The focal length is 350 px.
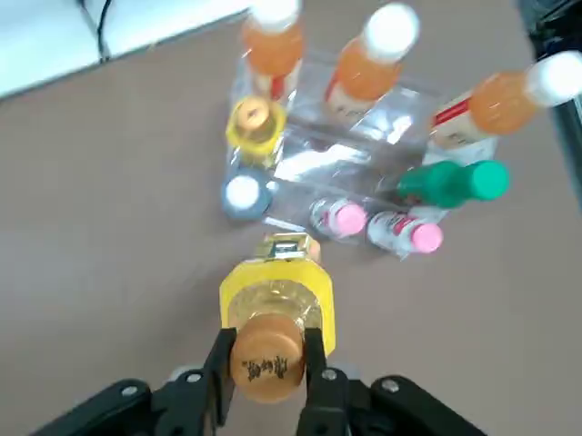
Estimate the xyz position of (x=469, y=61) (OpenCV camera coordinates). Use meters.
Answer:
(0.336, -0.300, 0.662)

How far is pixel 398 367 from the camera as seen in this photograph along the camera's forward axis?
68.2 centimetres

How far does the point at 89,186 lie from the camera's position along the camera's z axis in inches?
25.19

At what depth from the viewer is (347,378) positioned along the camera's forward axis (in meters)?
0.107

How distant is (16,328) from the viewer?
2.104 feet

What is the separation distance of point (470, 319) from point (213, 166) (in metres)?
0.577

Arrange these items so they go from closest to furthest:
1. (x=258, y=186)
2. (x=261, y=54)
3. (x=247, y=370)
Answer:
(x=247, y=370), (x=261, y=54), (x=258, y=186)

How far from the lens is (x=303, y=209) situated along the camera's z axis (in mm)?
657

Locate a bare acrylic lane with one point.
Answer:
[318, 163]

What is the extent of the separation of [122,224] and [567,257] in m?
0.862

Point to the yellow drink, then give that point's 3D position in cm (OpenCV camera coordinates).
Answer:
(277, 304), at (-0.6, 3.9, 15.9)

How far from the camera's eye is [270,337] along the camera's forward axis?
12.9 cm

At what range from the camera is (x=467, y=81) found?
66.3 cm

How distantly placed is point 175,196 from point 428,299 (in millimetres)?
519

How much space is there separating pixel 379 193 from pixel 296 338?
49.9cm

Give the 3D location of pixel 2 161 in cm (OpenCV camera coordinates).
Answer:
(-52.3, -10.5, 63.0)

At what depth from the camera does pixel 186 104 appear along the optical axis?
2.111ft

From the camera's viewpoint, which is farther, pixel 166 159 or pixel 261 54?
pixel 166 159

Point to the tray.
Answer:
[350, 136]

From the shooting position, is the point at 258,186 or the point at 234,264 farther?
the point at 234,264
